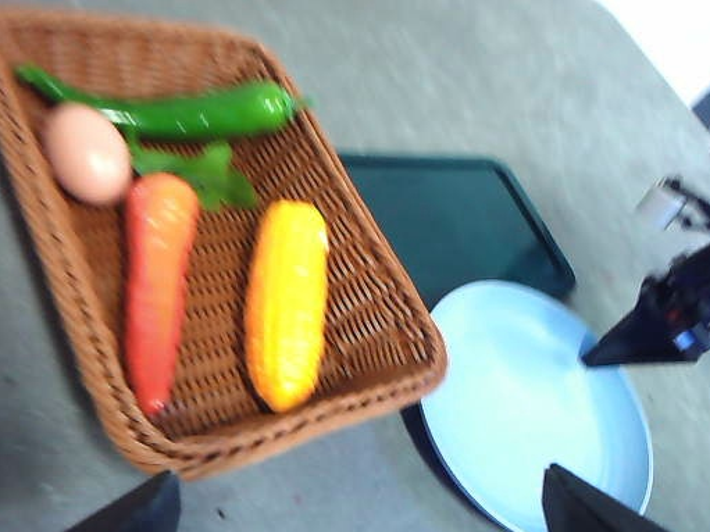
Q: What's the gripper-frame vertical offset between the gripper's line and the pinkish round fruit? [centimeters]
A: up 4.3
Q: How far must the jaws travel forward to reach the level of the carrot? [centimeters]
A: 21.0
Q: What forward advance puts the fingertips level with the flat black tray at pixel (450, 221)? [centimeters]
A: 44.1
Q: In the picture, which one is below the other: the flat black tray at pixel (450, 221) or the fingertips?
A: The fingertips
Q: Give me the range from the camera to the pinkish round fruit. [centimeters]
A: 34.6
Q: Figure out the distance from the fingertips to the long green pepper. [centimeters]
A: 34.9
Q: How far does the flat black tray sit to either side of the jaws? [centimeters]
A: right 7.5
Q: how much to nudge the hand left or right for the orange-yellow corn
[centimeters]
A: left 4.4
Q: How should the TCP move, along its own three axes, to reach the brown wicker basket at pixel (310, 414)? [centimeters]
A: left 2.7; down 7.6; forward 17.2
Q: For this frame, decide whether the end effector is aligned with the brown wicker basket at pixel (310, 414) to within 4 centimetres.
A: No
